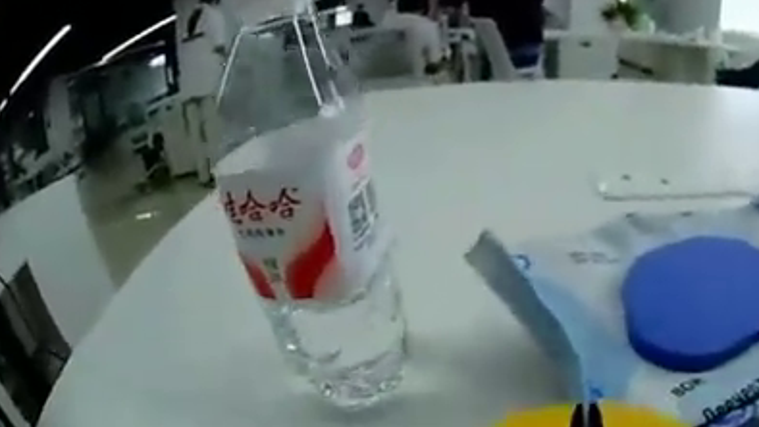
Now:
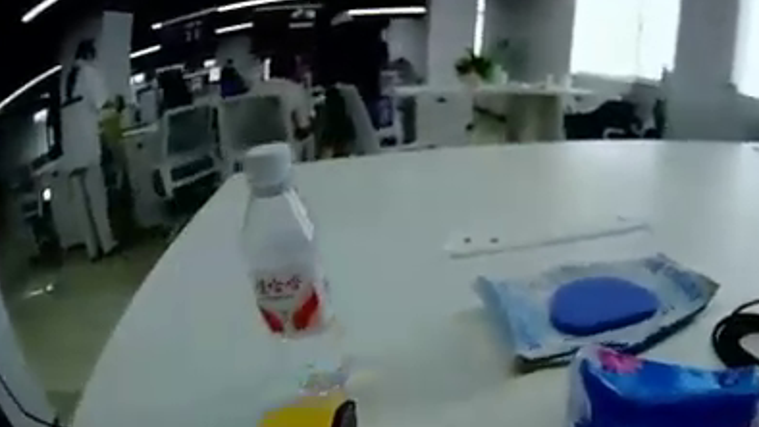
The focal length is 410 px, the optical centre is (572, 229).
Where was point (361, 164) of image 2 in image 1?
[492, 89]
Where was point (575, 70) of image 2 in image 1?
[724, 27]
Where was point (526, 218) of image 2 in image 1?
[700, 159]
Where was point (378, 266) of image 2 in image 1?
[494, 200]
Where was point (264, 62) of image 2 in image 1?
[394, 0]
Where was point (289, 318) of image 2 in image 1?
[281, 274]
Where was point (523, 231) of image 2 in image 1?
[698, 175]
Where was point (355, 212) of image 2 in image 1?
[476, 135]
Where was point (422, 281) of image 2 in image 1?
[556, 227]
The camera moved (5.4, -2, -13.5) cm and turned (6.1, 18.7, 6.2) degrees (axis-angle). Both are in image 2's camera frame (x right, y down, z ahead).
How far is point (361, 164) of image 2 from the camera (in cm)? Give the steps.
In image 1: (492, 89)
Lens distortion: too large to triangulate
Depth by eye ≈ 82.5 cm
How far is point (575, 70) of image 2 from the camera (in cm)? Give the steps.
In image 1: (724, 27)
Lens distortion: too large to triangulate
Depth by eye ≈ 442.3 cm
